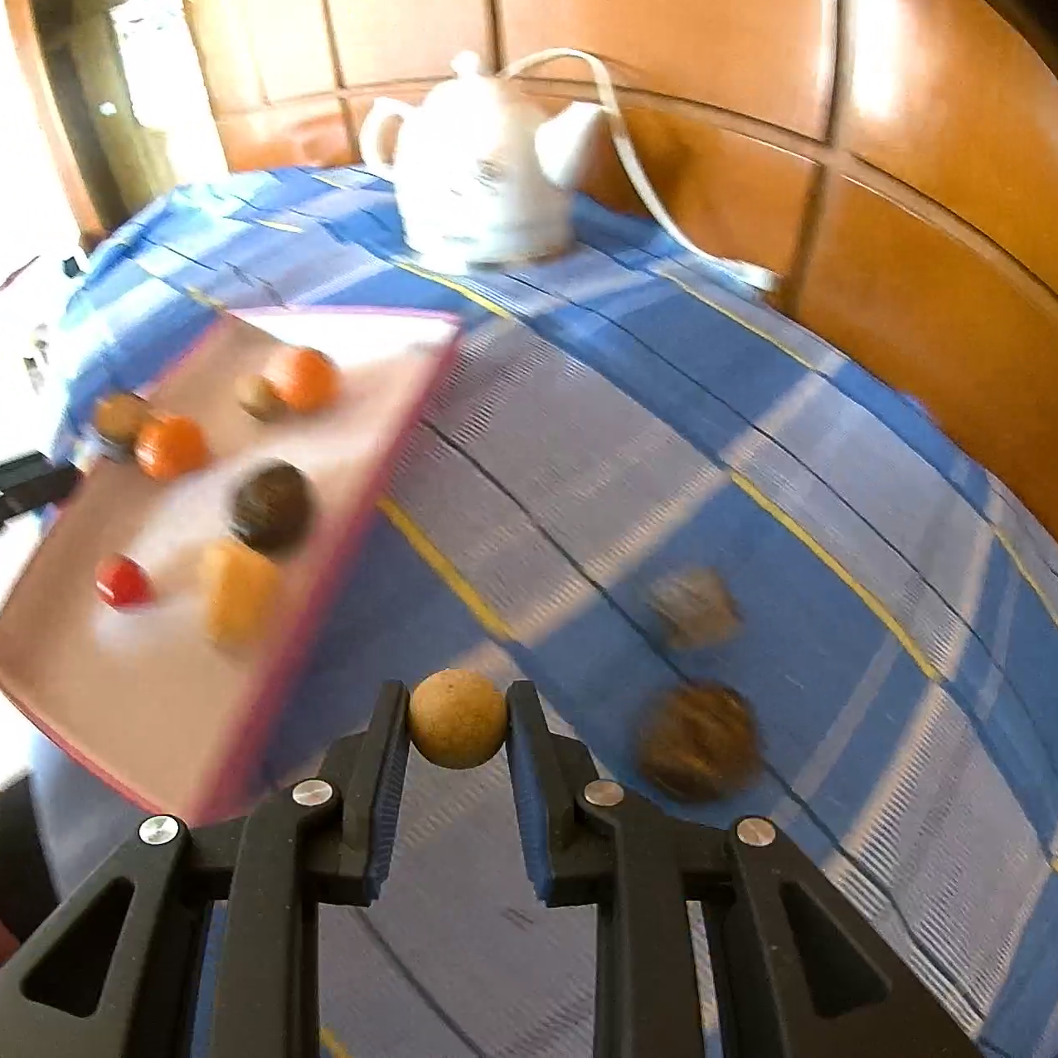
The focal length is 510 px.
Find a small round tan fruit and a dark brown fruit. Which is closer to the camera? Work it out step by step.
Small round tan fruit: at (455, 715), depth ≈ 10.3 cm
Dark brown fruit: at (270, 509), depth ≈ 21.7 cm
Comparison: 10.3 < 21.7
Closer: small round tan fruit
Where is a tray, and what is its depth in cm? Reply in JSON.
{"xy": [169, 715], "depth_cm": 19.2}
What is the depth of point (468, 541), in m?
0.23
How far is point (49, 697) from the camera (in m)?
0.20
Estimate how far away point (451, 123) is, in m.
0.28
